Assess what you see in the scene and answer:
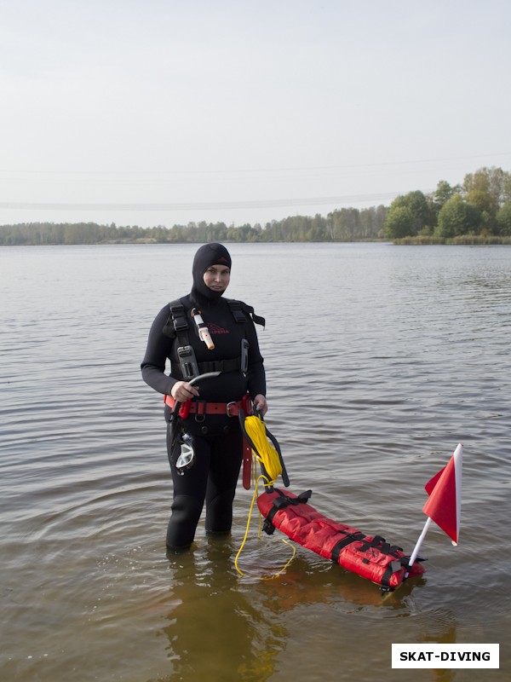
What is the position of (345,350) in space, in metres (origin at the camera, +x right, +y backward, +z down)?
(1.86, -14.52, 0.20)

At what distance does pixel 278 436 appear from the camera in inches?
330

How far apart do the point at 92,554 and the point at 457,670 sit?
275 centimetres

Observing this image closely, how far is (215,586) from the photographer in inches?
188

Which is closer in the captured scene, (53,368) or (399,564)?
(399,564)

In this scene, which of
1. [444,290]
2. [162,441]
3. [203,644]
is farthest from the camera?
[444,290]

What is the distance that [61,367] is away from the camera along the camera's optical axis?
13.0 metres

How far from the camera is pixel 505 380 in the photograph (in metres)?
11.2

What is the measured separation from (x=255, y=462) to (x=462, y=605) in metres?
1.67

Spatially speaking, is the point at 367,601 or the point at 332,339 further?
the point at 332,339

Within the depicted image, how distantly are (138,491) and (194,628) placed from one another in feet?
8.15

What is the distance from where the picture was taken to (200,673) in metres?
3.78

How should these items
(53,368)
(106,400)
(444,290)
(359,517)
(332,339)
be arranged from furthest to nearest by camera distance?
(444,290) → (332,339) → (53,368) → (106,400) → (359,517)

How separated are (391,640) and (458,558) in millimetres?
1305

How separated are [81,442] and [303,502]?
13.0 ft

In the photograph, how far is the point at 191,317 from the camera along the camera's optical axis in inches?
185

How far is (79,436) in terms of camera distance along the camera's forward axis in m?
8.43

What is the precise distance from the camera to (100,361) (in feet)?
44.9

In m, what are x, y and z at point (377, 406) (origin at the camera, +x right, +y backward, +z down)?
(1.69, -9.69, 0.90)

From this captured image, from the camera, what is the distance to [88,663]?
3857 millimetres

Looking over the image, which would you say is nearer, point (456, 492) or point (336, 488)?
point (456, 492)

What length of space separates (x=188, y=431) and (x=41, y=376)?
8167mm

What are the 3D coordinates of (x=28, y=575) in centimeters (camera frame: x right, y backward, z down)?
(-159, -489, 164)
